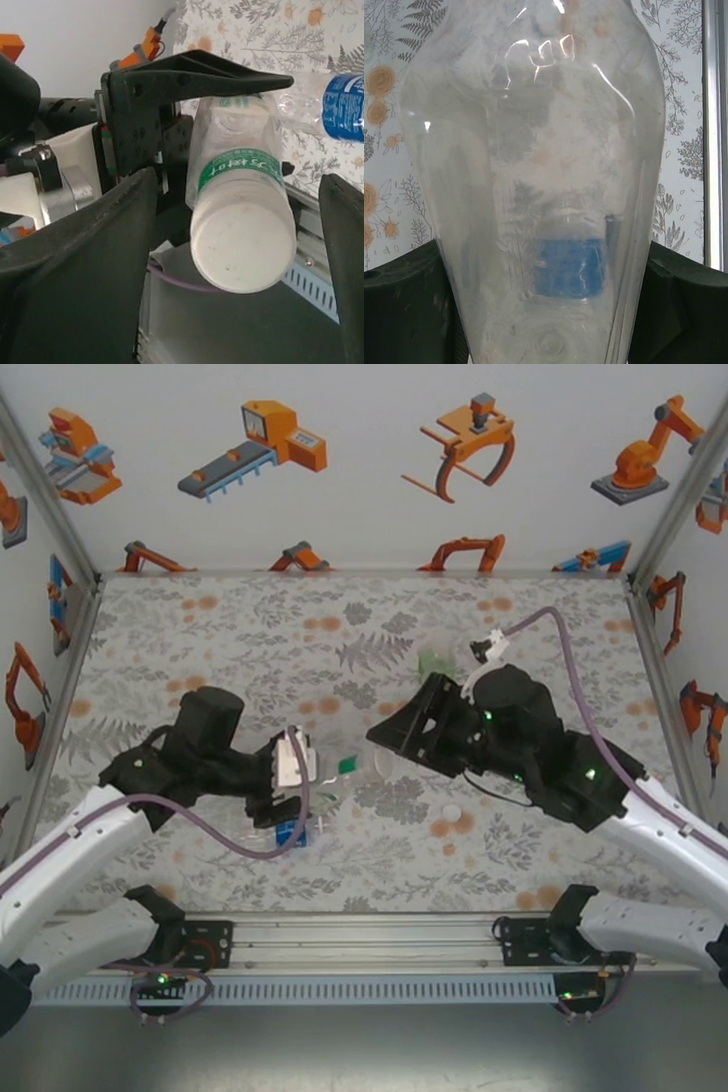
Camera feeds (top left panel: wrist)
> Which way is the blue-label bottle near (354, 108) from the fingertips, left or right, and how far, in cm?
10 cm right
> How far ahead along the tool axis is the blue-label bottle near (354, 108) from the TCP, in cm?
18 cm
